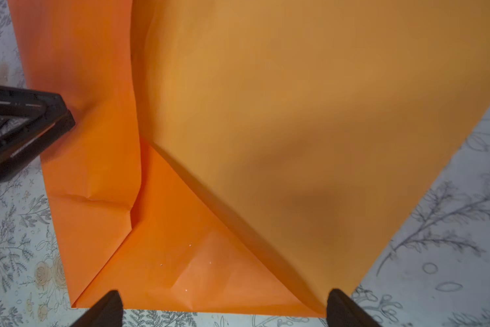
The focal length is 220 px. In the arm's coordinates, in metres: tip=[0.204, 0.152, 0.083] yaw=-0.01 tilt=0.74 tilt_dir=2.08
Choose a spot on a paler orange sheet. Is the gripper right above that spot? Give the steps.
Paler orange sheet: pixel (313, 98)
Spot straight below the gripper: (261, 269)
Offset right in the image ≈ 0.040 m
Offset up in the image ≈ 0.110 m
Image right, in the arm's axes = (cos(yaw), sin(yaw)) = (cos(-0.01), sin(-0.01)) = (1.000, -0.010)
Image up, in the arm's axes = (-sin(yaw), cos(yaw)) = (0.010, 1.000)
Move = offset right * image right + offset up * image up = 0.040 * (1.000, -0.010) + 0.110 * (0.010, 1.000) = (0.041, 0.110) m
New position = tip + move = (0.204, 0.152) + (0.041, 0.110) = (0.245, 0.262) m
Distance to move = sqrt(0.041^2 + 0.110^2) = 0.117 m
Lined up (within 0.02 m)? 0.117 >= 0.02, so no
